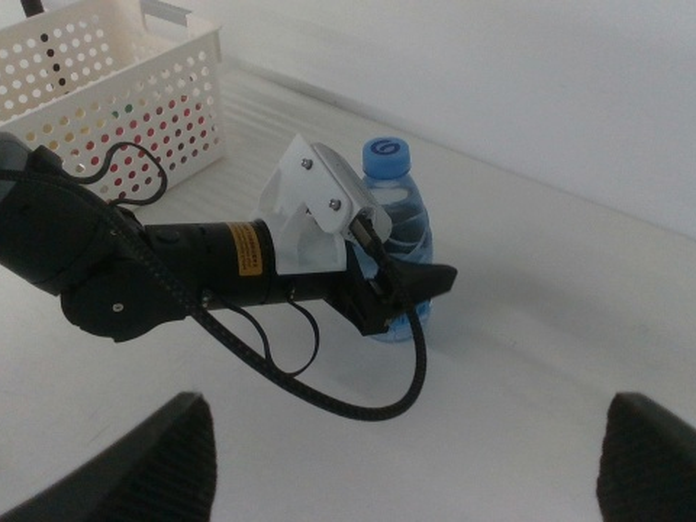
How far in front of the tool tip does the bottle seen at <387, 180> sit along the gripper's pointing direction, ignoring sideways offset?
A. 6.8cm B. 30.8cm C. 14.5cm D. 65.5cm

B

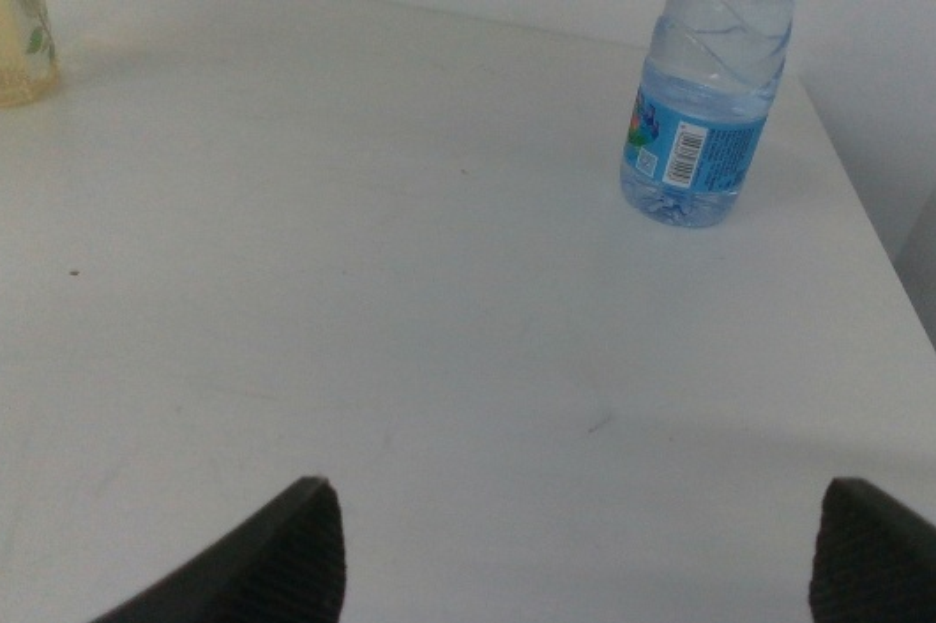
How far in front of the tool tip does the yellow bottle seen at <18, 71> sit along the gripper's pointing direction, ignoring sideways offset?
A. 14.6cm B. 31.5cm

B

